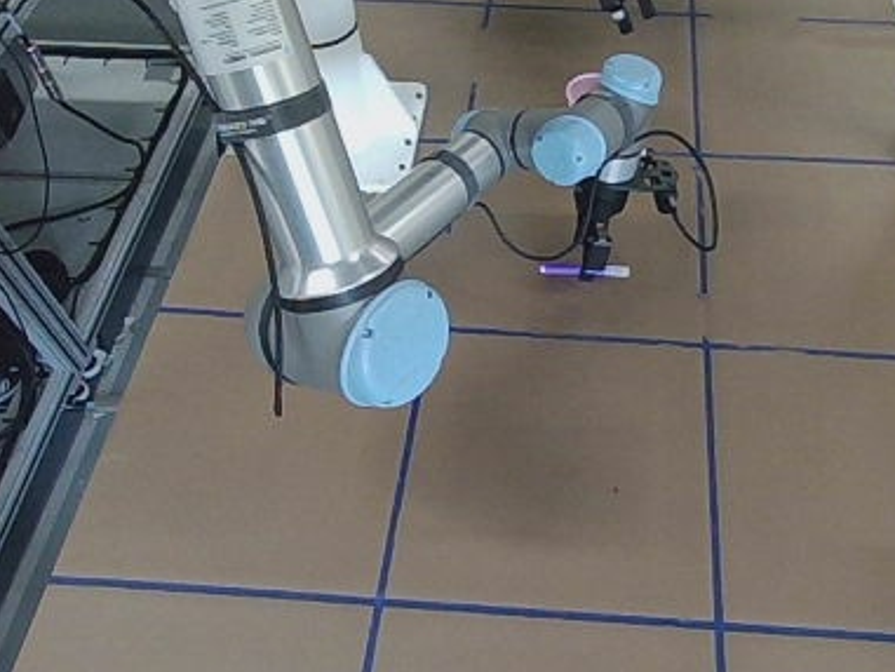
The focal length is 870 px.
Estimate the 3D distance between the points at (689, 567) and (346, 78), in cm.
88.7
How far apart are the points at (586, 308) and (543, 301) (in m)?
0.064
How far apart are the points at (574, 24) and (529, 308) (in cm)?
71.6
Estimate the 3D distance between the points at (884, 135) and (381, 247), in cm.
108.5
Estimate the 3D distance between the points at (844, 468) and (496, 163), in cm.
59.4
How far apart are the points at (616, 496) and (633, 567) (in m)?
0.094
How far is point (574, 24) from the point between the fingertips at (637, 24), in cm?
29.4
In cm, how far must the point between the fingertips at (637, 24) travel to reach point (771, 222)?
39.5
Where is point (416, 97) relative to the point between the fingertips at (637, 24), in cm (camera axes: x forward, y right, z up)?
10.4, -37.9, -8.9
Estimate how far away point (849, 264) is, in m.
1.337
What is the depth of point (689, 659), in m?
0.986
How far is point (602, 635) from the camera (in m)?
1.001
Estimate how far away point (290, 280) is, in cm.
74.0
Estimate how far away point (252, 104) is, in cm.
66.0
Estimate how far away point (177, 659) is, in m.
0.986
